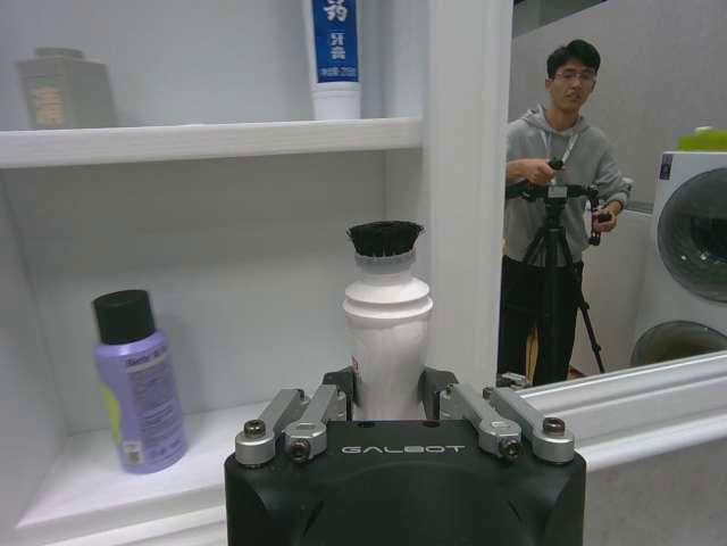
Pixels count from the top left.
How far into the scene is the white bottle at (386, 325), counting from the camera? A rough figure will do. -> Somewhere near 19 centimetres.
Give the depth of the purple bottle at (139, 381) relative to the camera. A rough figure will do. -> I'd say 28 centimetres.
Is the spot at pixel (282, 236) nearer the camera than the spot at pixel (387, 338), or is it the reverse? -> The spot at pixel (387, 338), I think.
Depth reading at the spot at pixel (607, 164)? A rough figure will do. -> The depth is 149 centimetres.
